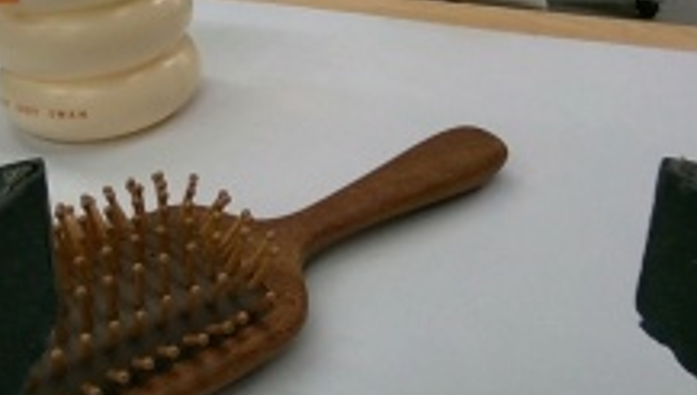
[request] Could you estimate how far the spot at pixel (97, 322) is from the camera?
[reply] From the viewpoint of this photo, the spot at pixel (97, 322) is 0.186 meters away.
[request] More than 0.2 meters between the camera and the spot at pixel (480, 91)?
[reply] Yes.
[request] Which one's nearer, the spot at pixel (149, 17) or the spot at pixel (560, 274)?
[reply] From the camera's viewpoint, the closer of the spot at pixel (149, 17) and the spot at pixel (560, 274) is the spot at pixel (560, 274).
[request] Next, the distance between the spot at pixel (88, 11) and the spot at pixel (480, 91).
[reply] The 3D distance between the spot at pixel (88, 11) and the spot at pixel (480, 91) comes to 0.193 meters.
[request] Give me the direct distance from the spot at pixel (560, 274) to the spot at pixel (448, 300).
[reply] In the real scene, the spot at pixel (560, 274) and the spot at pixel (448, 300) are separated by 0.040 meters, point to point.
